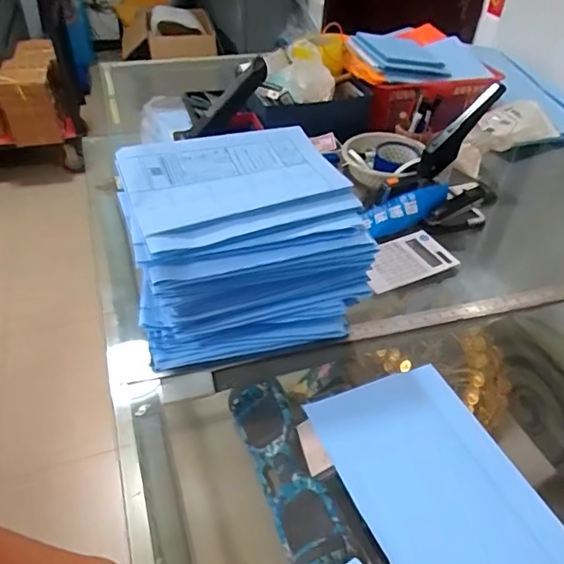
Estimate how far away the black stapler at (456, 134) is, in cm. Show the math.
Opposite edges: (417, 172), (505, 91)
True size ≈ 23.1 cm
Size in the image = √((505 - 417)² + (172 - 91)²) = 120 px
Focal length ≈ 510 px
Distance from the camera = focal length × true size / size in the image = 510 × 23.1 / 120 = 98.2 cm
